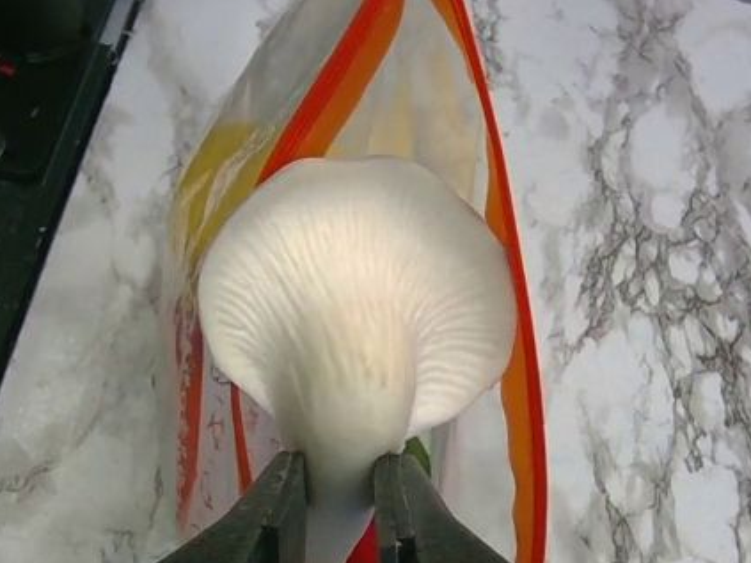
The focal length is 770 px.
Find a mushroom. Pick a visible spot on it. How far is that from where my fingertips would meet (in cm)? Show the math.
Where the fingertips would meet: pixel (344, 468), depth ≈ 14.9 cm
Mushroom: pixel (355, 297), depth ≈ 14.1 cm
Ahead = object depth - fingertip depth = 14.1 - 14.9 = -0.8 cm
Right of the fingertips ≈ 0.2 cm
Down from the fingertips ≈ -3.2 cm
Total distance = √(ahead² + right² + down²) = √((-0.8)² + 0.2² + (-3.2)²) = 3.3 cm
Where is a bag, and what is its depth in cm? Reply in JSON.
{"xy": [361, 82], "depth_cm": 15.0}
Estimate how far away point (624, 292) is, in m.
0.458
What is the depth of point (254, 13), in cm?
48.4
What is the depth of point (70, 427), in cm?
34.5
